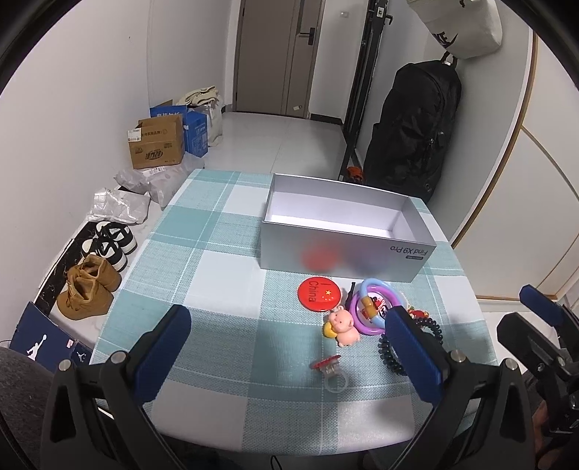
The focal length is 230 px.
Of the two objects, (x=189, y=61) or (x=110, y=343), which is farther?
(x=189, y=61)

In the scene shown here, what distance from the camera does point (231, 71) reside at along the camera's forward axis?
1936 millimetres

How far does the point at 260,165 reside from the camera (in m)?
1.325

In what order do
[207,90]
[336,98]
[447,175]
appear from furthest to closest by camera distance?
1. [336,98]
2. [207,90]
3. [447,175]

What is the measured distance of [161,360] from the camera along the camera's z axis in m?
0.066

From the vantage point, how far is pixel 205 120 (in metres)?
1.234

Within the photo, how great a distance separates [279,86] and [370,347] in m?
2.565

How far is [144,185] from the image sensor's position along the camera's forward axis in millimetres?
886

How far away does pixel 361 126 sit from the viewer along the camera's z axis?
1340mm

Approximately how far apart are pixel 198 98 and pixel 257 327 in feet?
4.711

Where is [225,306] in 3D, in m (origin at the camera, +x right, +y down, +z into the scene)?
(-0.059, 0.066, 0.197)

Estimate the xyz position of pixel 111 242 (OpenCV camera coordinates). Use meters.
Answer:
(-0.644, 0.019, 0.637)

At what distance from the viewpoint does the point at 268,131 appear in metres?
1.832

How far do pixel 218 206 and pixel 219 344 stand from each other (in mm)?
195

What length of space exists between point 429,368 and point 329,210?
25.0 centimetres

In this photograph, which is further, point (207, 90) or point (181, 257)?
point (207, 90)

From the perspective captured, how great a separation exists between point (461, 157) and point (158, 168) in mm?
1193

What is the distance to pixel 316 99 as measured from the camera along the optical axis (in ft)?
7.032

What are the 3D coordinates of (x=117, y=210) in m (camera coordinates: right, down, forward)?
(-0.733, -0.113, 0.765)

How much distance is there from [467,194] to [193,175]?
575 millimetres

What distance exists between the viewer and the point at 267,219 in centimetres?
20.9

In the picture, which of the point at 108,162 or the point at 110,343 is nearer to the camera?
the point at 110,343

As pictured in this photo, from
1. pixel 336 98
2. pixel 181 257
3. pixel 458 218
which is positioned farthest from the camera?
pixel 336 98
